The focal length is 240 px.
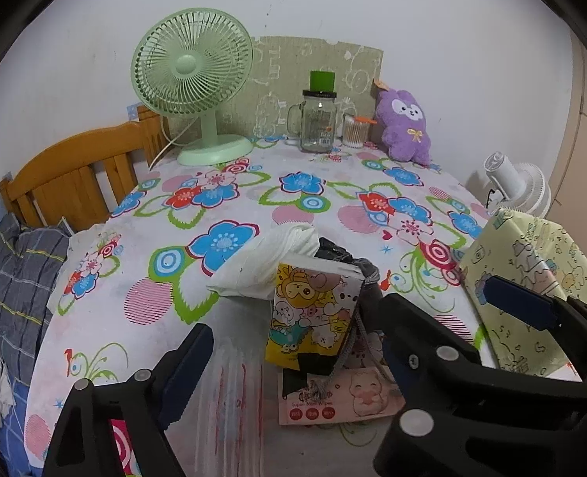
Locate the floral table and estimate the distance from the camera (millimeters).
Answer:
(294, 207), 328 millimeters

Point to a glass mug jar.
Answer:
(318, 121)

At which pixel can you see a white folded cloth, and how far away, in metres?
(267, 258), 0.177 metres

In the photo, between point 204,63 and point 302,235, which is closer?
point 302,235

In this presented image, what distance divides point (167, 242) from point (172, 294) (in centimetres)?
8.6

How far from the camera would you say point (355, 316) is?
149 millimetres

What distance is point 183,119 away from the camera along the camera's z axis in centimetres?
54.2

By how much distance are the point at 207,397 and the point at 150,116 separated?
2.064 ft

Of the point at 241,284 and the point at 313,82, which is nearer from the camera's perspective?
the point at 241,284

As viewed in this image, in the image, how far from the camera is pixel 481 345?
16.3cm

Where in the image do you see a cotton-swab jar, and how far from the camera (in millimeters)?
(353, 131), 542 millimeters

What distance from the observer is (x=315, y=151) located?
507 mm

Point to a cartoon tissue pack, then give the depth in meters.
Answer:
(312,311), 0.135 meters

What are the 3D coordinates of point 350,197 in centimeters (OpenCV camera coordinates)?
(8.5, -6.2, 35.2)

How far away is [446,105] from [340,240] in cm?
66.3

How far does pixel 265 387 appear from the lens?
0.146 m

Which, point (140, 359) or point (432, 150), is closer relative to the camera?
point (140, 359)

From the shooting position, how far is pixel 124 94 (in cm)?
44.8

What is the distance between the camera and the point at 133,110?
0.483m

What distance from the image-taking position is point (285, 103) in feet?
1.827

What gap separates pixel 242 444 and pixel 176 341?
100 millimetres

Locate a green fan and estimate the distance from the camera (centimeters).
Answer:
(193,86), 32.0 centimeters

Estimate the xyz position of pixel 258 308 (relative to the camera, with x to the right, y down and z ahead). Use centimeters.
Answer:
(-3.1, 6.0, 20.0)
